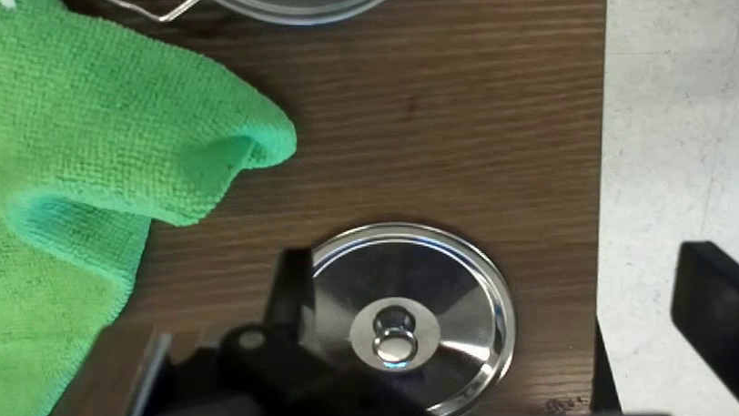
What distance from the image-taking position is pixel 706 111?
964 millimetres

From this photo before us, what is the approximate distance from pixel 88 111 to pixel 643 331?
1.099 metres

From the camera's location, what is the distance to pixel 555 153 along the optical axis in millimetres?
250

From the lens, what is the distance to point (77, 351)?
0.912ft

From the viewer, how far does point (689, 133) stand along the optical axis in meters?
0.978

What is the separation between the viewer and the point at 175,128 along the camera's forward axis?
0.199 meters

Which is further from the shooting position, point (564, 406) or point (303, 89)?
point (564, 406)

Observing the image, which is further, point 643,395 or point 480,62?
point 643,395

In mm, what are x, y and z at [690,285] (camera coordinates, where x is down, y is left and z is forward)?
(18, -74, 152)

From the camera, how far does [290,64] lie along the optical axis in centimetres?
24.2

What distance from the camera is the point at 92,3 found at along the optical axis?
23.6 centimetres

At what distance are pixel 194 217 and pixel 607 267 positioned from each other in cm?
98.1

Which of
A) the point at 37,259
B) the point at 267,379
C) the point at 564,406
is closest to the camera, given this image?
the point at 267,379

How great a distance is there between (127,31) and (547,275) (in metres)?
0.179

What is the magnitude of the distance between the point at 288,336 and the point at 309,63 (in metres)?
0.144

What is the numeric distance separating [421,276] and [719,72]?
853 mm

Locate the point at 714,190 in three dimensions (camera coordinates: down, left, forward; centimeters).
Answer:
(-2.7, -53.1, 101.4)

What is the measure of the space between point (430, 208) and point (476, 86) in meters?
0.051

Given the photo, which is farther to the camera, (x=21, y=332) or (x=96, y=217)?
(x=21, y=332)

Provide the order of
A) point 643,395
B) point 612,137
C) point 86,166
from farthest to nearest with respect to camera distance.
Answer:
point 643,395
point 612,137
point 86,166

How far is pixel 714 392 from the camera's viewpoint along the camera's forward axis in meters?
1.171

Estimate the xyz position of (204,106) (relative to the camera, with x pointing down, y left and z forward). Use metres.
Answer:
(-0.031, 0.051, 0.206)

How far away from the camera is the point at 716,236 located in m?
1.045
